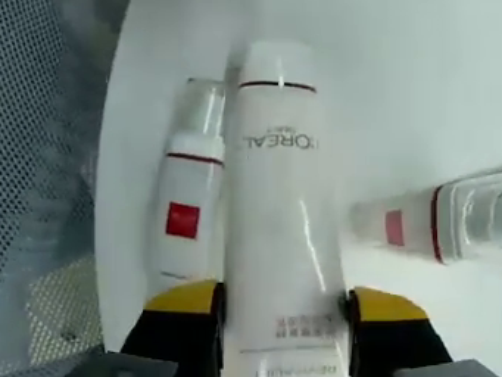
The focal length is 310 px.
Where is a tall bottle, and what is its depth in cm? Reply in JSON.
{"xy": [287, 332], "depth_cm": 9.5}
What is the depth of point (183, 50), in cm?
18.2
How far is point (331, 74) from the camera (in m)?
0.192
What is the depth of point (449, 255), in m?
0.086
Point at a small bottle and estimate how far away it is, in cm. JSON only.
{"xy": [181, 246], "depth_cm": 13.0}
